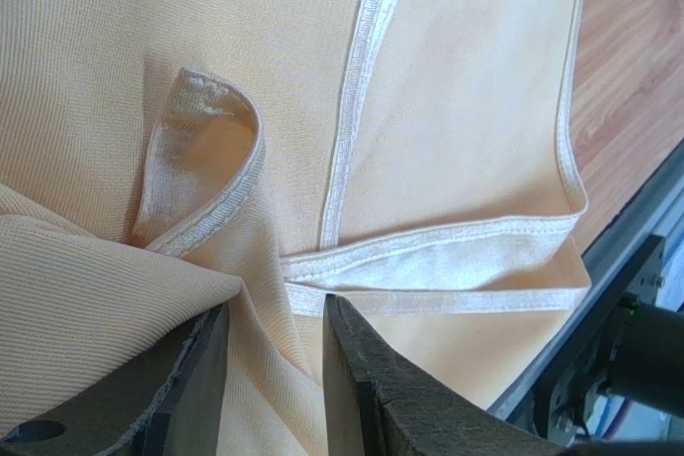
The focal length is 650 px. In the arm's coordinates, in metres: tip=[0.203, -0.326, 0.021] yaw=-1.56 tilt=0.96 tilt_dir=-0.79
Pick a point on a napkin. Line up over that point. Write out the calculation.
Napkin: at (78, 167)
Spot straight below the gripper: (247, 303)
Offset right in the image ~ -0.038 m
Offset up in the image ~ 0.037 m
Image right, in the arm's axes = (cos(yaw), sin(yaw)) = (cos(-1.56), sin(-1.56)) = (0.011, -1.000)
Image up, in the arm's axes = (-sin(yaw), cos(yaw)) = (1.000, 0.011)
Move = offset right * image right + offset up * image up = -0.038 * (0.011, -1.000) + 0.037 * (1.000, 0.011) = (0.037, 0.038) m
New position = tip + move = (0.203, -0.326) + (0.037, 0.038) = (0.240, -0.288) m
Length of the move = sqrt(0.037**2 + 0.038**2) = 0.053 m
Already lined up (within 0.02 m)? 0.053 >= 0.02, so no
